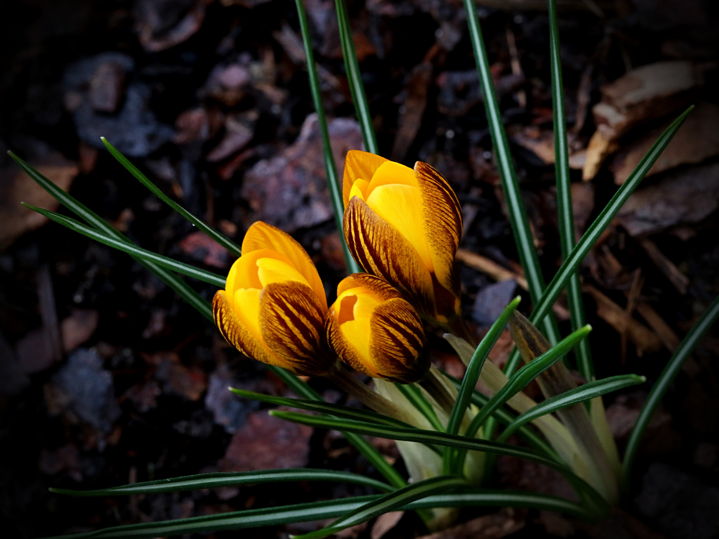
Query: Tell me if the brown striped petal located at (440, 224) is nearer to the camera than 20 centimetres. (yes/no)
Result: Yes.
Query: Which is at a greater distance from the camera, the green leaf located at (233, 479) or point (703, 223)? Answer in a sentence.
Result: When the green leaf located at (233, 479) and point (703, 223) are compared by camera distance, the farther is point (703, 223).
Query: Point (672, 313) is further than point (345, 374) by how much? Answer in a sentence.
Result: The depth offset of point (672, 313) relative to point (345, 374) is 7.0 centimetres.
